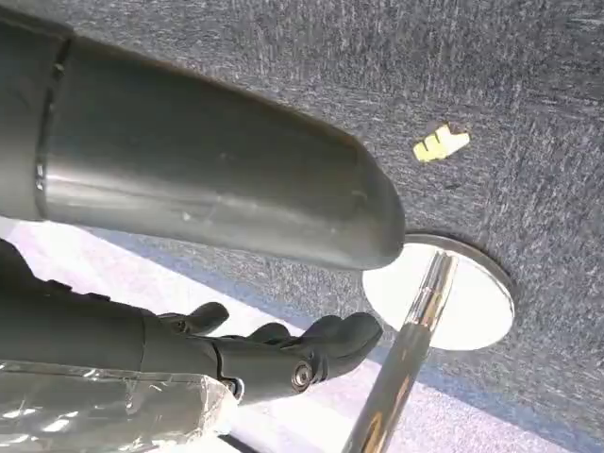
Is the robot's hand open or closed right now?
The hand looks open, with its fingers extended and nothing held in them.
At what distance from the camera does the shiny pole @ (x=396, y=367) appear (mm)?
about 754 millimeters
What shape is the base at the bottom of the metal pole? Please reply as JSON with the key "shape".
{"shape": "round"}
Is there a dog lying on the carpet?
No, there isn't.
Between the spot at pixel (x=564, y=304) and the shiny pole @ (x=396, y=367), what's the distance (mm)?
about 333 millimeters
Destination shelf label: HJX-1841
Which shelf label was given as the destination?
The destination shelf label is HJX-1841.
